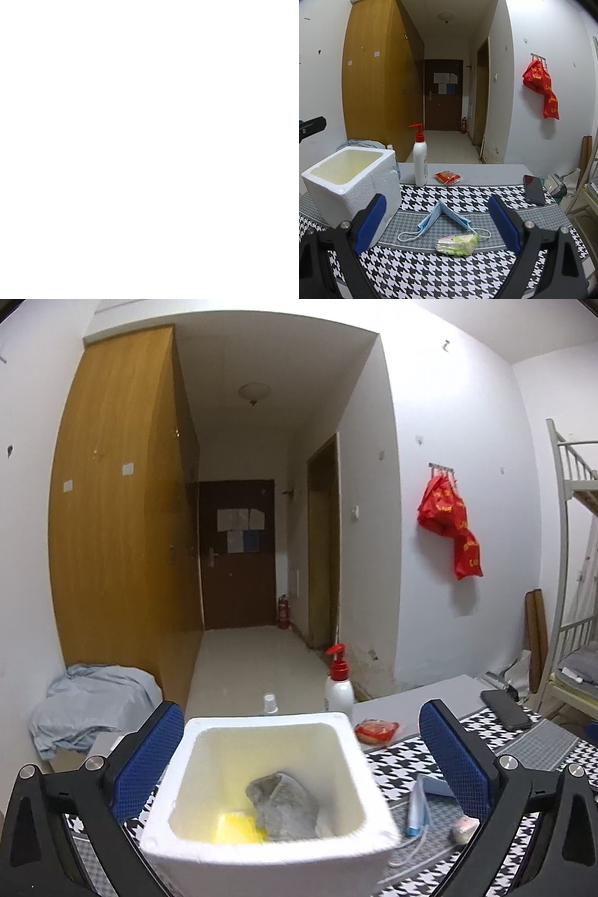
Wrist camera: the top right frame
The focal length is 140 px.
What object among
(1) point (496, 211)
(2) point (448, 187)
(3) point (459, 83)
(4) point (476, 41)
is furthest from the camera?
(3) point (459, 83)

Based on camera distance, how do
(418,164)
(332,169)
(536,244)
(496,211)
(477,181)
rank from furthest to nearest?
(477,181), (418,164), (332,169), (496,211), (536,244)

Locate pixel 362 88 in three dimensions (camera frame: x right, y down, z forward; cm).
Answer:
(-90.9, -68.3, 120.9)

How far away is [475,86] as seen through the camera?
270.1 centimetres

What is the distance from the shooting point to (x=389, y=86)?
4.398 feet

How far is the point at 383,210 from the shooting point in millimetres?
95

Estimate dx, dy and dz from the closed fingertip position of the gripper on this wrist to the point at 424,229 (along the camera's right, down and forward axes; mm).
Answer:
(-39, 129, 138)

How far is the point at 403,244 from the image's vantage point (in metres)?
0.24

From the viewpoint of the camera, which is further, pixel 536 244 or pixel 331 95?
pixel 331 95

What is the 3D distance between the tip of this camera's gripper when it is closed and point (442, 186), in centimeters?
33.8

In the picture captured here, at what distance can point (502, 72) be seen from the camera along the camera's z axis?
137.8 cm

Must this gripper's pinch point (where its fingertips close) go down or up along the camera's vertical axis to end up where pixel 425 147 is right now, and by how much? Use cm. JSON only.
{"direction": "up", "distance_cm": 4.8}

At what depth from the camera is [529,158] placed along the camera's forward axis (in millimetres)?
1420

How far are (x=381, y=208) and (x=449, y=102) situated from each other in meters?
3.88

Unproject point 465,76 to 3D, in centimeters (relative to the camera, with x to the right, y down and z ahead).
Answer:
(49.4, -198.5, 344.4)

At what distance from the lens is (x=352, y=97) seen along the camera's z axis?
123.9cm

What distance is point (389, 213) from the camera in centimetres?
28.9

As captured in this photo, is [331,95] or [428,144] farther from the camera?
[428,144]

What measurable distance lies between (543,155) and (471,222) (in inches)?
61.33

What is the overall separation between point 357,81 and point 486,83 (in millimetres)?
2195

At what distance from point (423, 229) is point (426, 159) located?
217mm

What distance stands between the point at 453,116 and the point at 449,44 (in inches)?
83.64

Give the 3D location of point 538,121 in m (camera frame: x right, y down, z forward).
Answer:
(0.966, -0.310, 1.258)

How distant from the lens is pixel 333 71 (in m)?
0.96

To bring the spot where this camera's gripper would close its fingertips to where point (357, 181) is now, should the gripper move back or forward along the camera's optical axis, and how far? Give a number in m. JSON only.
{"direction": "forward", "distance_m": 0.060}

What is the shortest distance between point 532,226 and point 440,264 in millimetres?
233

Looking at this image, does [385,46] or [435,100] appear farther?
[435,100]
